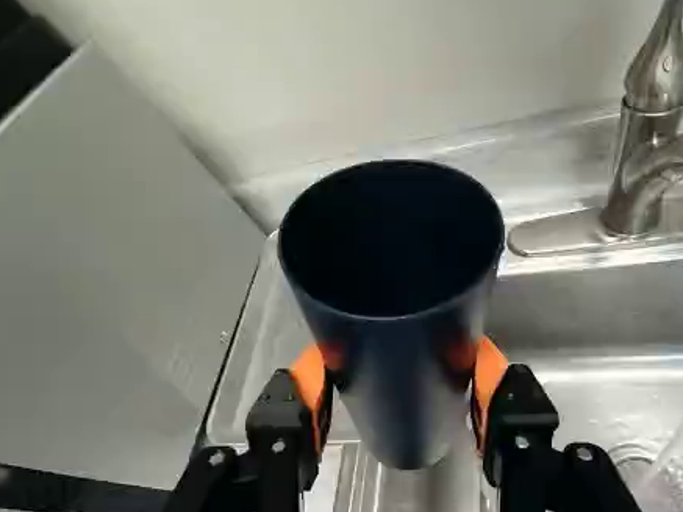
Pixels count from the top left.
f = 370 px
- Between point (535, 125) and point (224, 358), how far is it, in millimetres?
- 472mm
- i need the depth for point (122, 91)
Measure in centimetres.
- 41.7cm
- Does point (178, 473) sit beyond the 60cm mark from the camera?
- No
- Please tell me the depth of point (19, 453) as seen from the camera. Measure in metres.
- 0.291m
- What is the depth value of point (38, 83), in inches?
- 14.1in
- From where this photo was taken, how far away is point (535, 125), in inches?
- 16.6in
